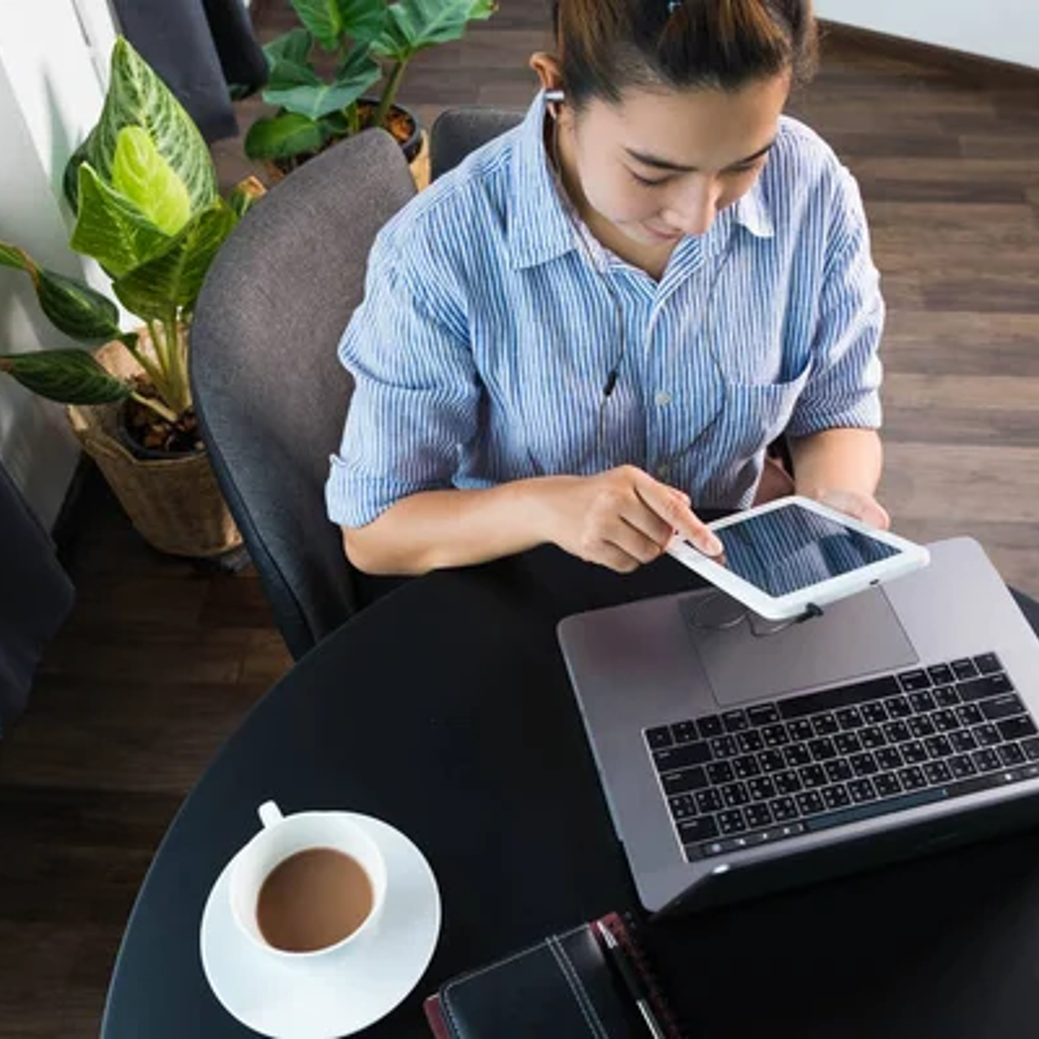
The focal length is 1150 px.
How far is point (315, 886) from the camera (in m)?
0.771
